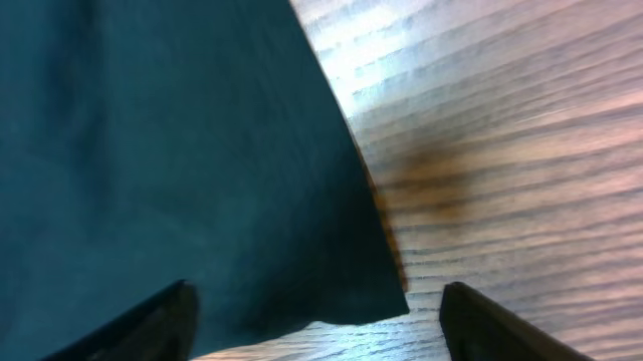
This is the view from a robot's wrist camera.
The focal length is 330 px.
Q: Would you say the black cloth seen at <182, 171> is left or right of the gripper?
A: Left.
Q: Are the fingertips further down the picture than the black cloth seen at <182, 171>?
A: Yes.
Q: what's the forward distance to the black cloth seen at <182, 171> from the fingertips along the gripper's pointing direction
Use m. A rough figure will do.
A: ~0.06 m.
